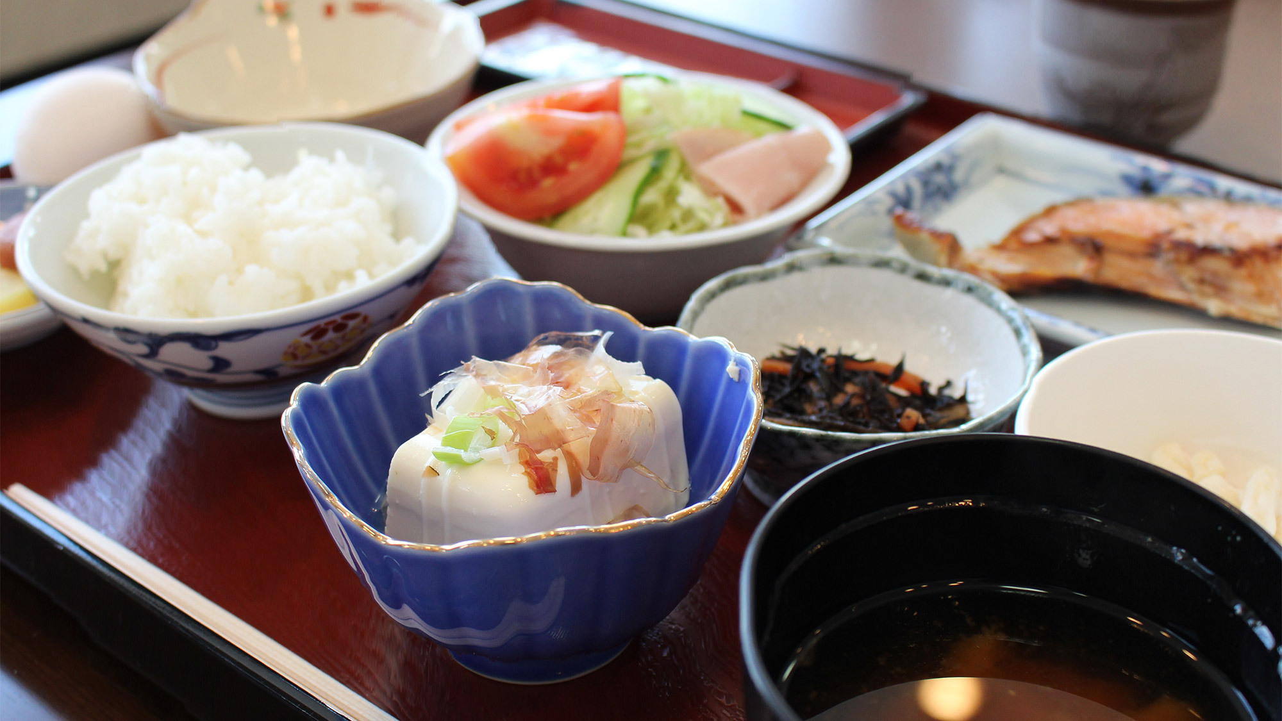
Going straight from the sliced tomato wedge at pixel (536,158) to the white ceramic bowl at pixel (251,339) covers 12 centimeters.
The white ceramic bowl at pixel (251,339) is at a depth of 31 centimeters.
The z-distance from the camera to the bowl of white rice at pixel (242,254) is 34 centimeters.
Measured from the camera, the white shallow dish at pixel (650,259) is 36 centimeters away.
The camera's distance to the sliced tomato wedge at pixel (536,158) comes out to 38 centimeters.
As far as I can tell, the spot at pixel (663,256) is 36 centimeters from the camera.
